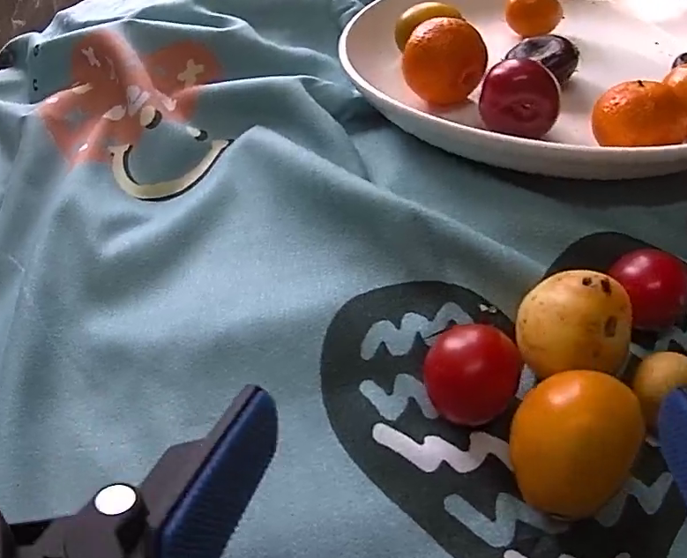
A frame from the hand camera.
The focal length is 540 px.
Q: In three-dimensional space, how far apart are the big orange-yellow fruit at (578, 443) and the spotted yellow fruit at (575, 324)?
A: approximately 1.5 inches
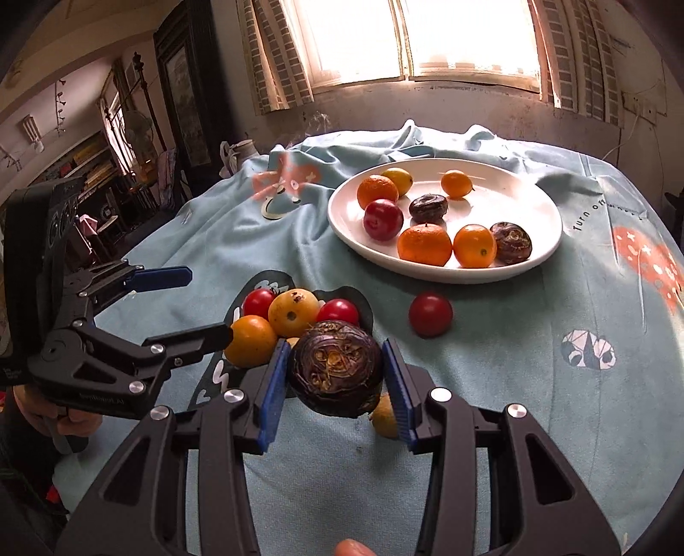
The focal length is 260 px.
Q: In three-dimensional space, how far apart are the dark purple-brown round fruit at (336, 369) and the blue cloth at (535, 385)?
A: approximately 5.1 inches
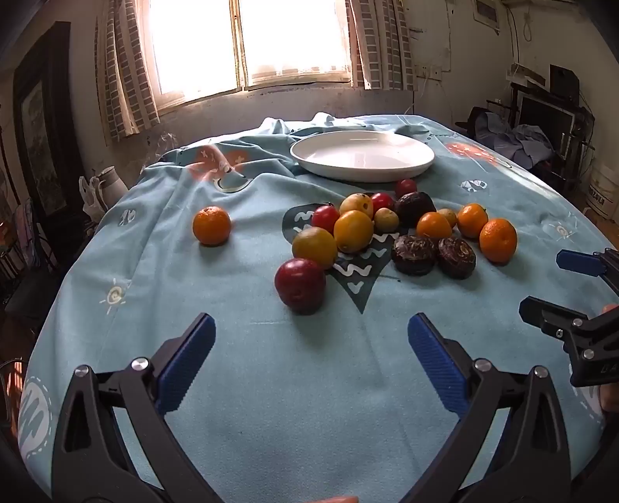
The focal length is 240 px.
Q: In three-dimensional space, how far apart are the spot at (227, 351) and the red fruit at (299, 285)?
A: approximately 2.9 inches
